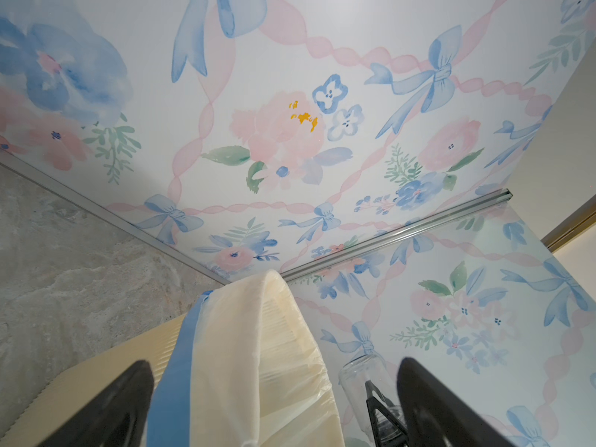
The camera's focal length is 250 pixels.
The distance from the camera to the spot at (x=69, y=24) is 0.257 m.
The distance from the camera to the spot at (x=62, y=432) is 0.054 m.
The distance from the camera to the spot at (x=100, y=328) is 0.355 m.
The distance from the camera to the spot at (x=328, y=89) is 0.424 m.
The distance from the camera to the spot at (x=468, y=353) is 0.718 m.
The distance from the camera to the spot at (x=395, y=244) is 0.903 m.
